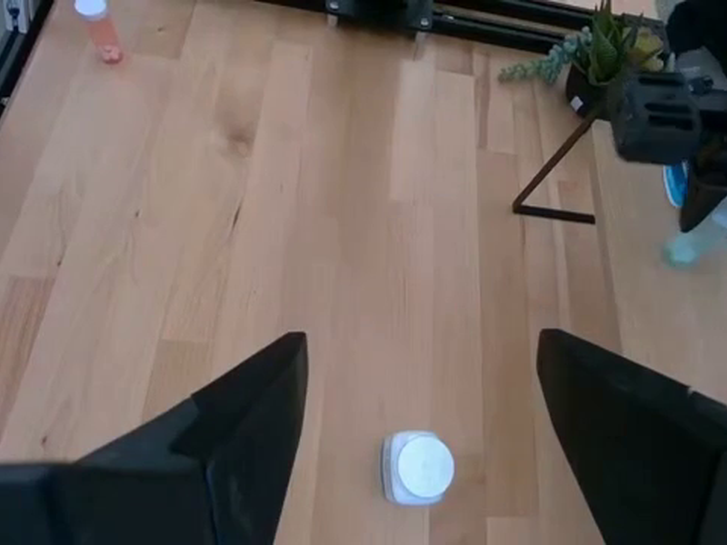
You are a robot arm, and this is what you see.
I want to know how far the white-capped white bottle at (x=420, y=467) is from the spot at pixel (x=438, y=156).
1: 51.0 cm
2: 33.0 cm
2
Give the depth of the spot at pixel (x=335, y=302) relative to the camera.
1: 102.3 cm
2: 45.1 cm
3: 30.0 cm
4: 68.0 cm
2
I'd like the distance from the camera to the white-capped white bottle at (x=420, y=467).
1: 18.4 cm
2: 32.5 cm
2
Can you tell how far the spot at pixel (x=38, y=430) is from the camera?
1: 21.2 cm
2: 38.1 cm
3: 68.2 cm
2
What's the distance from my viewpoint to the spot at pixel (x=541, y=105)?
1: 117.2 cm
2: 28.4 cm
3: 57.7 cm
3
Give me the depth of the spot at pixel (x=438, y=156).
1: 88.0 cm
2: 52.9 cm
2
